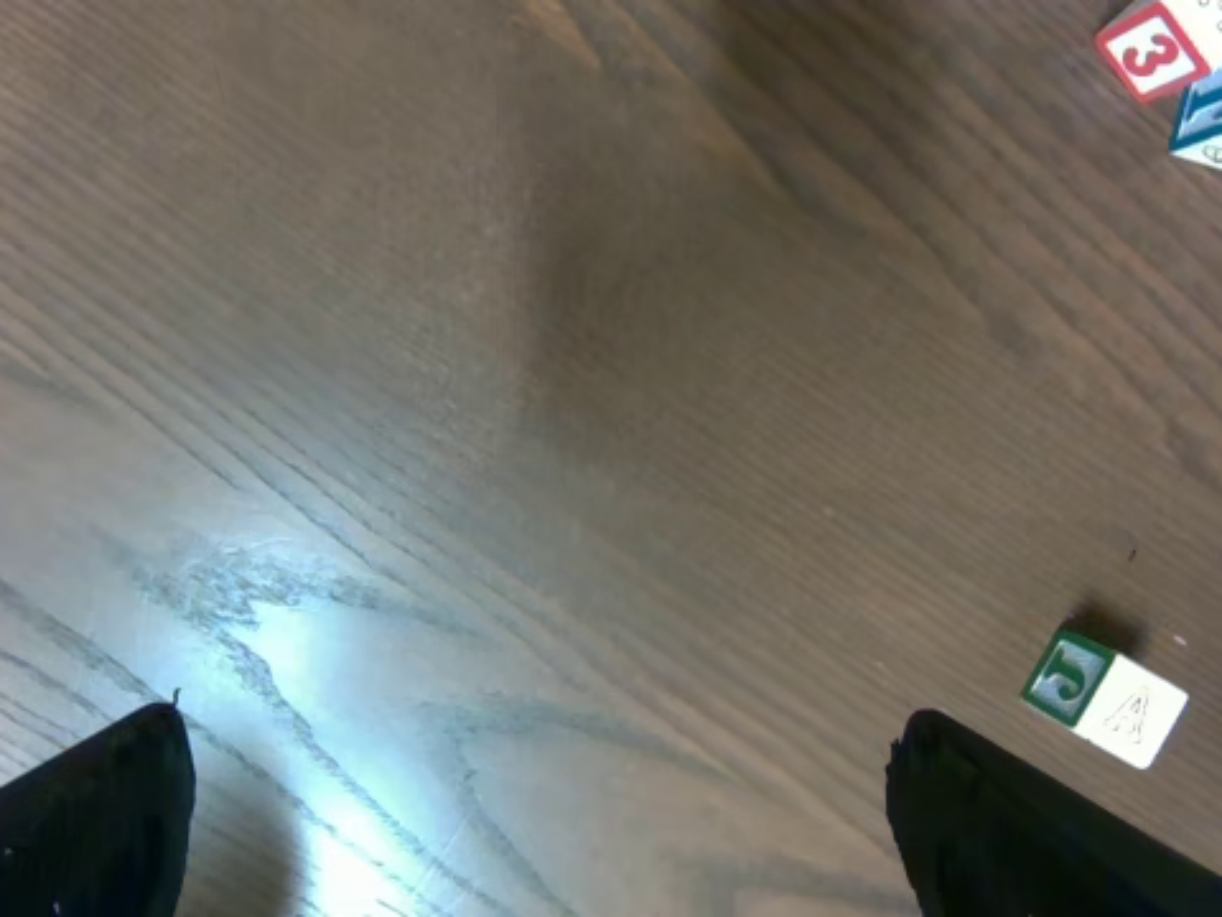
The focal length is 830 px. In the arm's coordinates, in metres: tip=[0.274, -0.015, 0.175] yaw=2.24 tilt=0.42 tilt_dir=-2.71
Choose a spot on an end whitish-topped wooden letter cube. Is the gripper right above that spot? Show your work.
End whitish-topped wooden letter cube: pixel (1167, 39)
Going straight down, the gripper lands at: (482, 531)
Offset right in the picture ≈ 0.217 m
Offset up in the picture ≈ 0.163 m
Picture right, in the arm's axes = (cos(yaw), sin(yaw)) = (cos(2.24), sin(2.24)) = (-0.620, 0.784)
Picture up, in the arm's axes = (-sin(yaw), cos(yaw)) = (-0.784, -0.620)
Move = offset right × picture right + offset up × picture up = 0.217 × (-0.620, 0.784) + 0.163 × (-0.784, -0.620) = (-0.262, 0.069) m
New position = tip + move = (0.274, -0.015) + (-0.262, 0.069) = (0.012, 0.054) m
Length of the move = √((-0.262)² + 0.069²) = 0.271 m
Lined up (within 0.02 m)? 0.271 ≥ 0.02, so no
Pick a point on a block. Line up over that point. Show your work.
Block: pixel (1116, 704)
Going straight down, the gripper lands at: (482, 531)
Offset right in the picture ≈ 0.207 m
Offset up in the picture ≈ -0.053 m
Picture right, in the arm's axes = (cos(yaw), sin(yaw)) = (cos(2.24), sin(2.24)) = (-0.620, 0.784)
Picture up, in the arm's axes = (-sin(yaw), cos(yaw)) = (-0.784, -0.620)
Move = offset right × picture right + offset up × picture up = 0.207 × (-0.620, 0.784) + (-0.053) × (-0.784, -0.620) = (-0.087, 0.195) m
New position = tip + move = (0.274, -0.015) + (-0.087, 0.195) = (0.187, 0.180) m
Length of the move = √((-0.087)² + 0.195²) = 0.214 m
Lined up before the move (within 0.02 m)? 0.214 ≥ 0.02, so no
